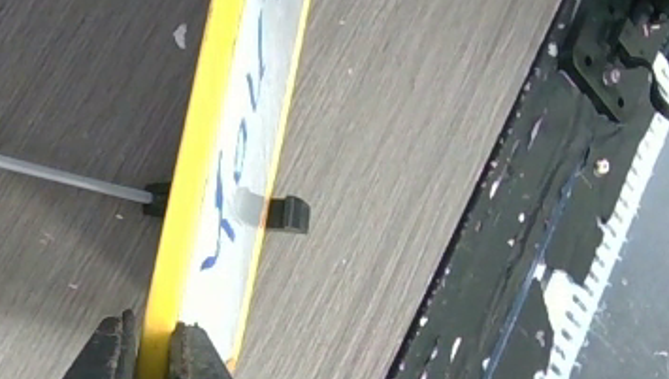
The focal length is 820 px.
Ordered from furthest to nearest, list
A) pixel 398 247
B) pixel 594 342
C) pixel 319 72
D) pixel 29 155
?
pixel 594 342 → pixel 398 247 → pixel 319 72 → pixel 29 155

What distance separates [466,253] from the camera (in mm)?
468

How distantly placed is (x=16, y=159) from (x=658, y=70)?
1.425ft

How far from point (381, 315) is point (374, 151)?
83 millimetres

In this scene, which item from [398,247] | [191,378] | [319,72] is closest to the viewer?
[191,378]

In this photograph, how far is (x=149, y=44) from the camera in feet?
1.111

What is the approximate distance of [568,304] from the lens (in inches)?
20.65

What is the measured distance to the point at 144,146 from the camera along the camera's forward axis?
33.6 centimetres

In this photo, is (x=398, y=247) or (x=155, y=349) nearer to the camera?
(x=155, y=349)

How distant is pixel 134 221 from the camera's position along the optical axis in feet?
1.091

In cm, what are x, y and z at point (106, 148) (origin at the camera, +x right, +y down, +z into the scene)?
(-9.3, -1.7, 32.4)

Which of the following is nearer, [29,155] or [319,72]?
[29,155]

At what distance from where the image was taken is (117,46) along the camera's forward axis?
1.078 ft

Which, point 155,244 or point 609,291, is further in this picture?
point 609,291

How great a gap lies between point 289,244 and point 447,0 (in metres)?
0.165

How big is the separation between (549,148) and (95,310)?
303mm

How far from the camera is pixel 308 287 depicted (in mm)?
395

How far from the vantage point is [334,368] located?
405 mm

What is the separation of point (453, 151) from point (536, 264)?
93mm

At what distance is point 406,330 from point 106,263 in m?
0.178

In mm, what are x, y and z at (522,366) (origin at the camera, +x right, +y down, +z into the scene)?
(105, 103, 495)

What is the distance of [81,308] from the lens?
31.6 cm

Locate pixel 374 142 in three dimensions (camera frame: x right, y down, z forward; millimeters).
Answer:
(18, -23, 424)
